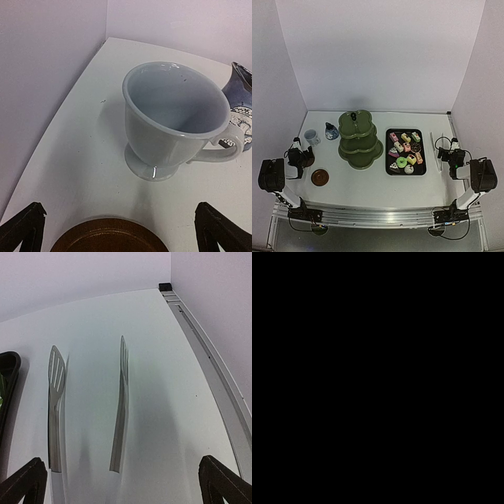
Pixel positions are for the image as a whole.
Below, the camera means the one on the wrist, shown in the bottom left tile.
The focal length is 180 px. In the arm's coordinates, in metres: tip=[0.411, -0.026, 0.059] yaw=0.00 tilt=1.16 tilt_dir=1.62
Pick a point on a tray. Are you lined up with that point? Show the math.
Tray: at (9, 364)
Where the gripper would land if lowered vertically: (130, 482)
Offset right in the image ≈ -0.187 m
Offset up in the image ≈ 0.159 m
Image right, in the arm's axes = (cos(yaw), sin(yaw)) = (cos(0.00), sin(0.00)) = (1.000, 0.000)
Image up, in the arm's axes = (-sin(yaw), cos(yaw)) = (0.000, 1.000)
Move = offset right × image right + offset up × image up = -0.187 × (1.000, 0.000) + 0.159 × (0.000, 1.000) = (-0.187, 0.159) m
Target = tip + move = (0.411, -0.026) + (-0.187, 0.159) = (0.224, 0.133) m
Length of the move = √((-0.187)² + 0.159²) = 0.245 m
Lined up (within 0.02 m)? 0.245 ≥ 0.02, so no
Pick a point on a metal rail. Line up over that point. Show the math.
Metal rail: at (222, 384)
Where the gripper would land if lowered vertically: (130, 482)
Offset right in the image ≈ 0.119 m
Offset up in the image ≈ 0.103 m
Image right, in the arm's axes = (cos(yaw), sin(yaw)) = (cos(0.00), sin(0.00)) = (1.000, 0.000)
Image up, in the arm's axes = (-sin(yaw), cos(yaw)) = (0.000, 1.000)
Move = offset right × image right + offset up × image up = 0.119 × (1.000, 0.000) + 0.103 × (0.000, 1.000) = (0.119, 0.103) m
Target = tip + move = (0.411, -0.026) + (0.119, 0.103) = (0.530, 0.077) m
Length of the move = √(0.119² + 0.103²) = 0.157 m
Lined up before the move (within 0.02 m)? 0.157 ≥ 0.02, so no
